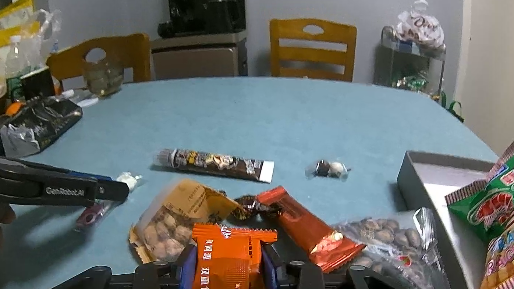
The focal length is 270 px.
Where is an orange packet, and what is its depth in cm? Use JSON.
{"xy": [228, 264], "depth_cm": 12.8}
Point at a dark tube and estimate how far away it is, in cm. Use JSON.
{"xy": [217, 163], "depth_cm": 28.2}
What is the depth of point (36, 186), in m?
0.134
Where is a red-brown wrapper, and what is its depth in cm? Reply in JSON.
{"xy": [312, 231], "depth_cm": 17.4}
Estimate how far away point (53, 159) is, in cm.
35.6
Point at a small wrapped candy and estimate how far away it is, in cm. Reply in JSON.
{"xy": [329, 169], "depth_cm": 27.0}
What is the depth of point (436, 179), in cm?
23.6
